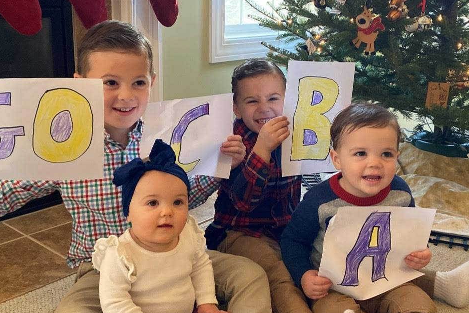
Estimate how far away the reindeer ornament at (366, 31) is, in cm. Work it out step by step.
Opposite edges: (371, 9), (355, 47)
Actual span: about 14.8 cm
Apparent span = sqrt((371 - 355)^2 + (47 - 9)^2) = 41 px
Focal length: about 500 px
Distance from the camera = focal length * actual span / apparent span = 500 * 14.8 / 41 = 180.5 cm
